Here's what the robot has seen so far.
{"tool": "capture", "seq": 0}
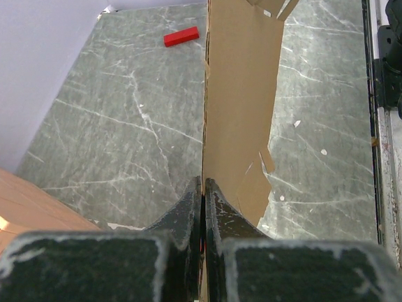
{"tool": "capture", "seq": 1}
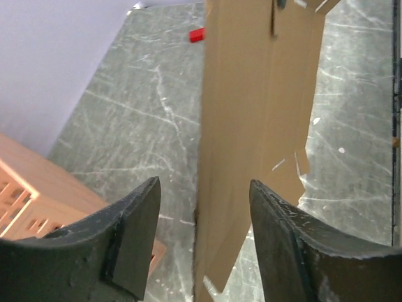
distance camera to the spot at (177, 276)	43.5 cm.
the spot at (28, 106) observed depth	62.5 cm.
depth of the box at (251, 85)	21.2 cm.
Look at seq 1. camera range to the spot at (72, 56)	70.9 cm.
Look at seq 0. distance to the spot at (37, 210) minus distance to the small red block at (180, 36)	-33.9 cm.
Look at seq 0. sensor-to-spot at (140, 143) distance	56.0 cm.
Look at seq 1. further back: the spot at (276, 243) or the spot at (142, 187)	The spot at (142, 187).
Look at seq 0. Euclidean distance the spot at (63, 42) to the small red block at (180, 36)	32.2 cm.
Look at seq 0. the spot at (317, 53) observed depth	55.0 cm.
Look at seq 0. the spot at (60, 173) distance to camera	57.7 cm.
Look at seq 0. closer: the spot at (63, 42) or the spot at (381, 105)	The spot at (381, 105).
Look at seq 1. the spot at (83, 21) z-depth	72.4 cm.
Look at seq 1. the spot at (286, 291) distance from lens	7.9 cm.
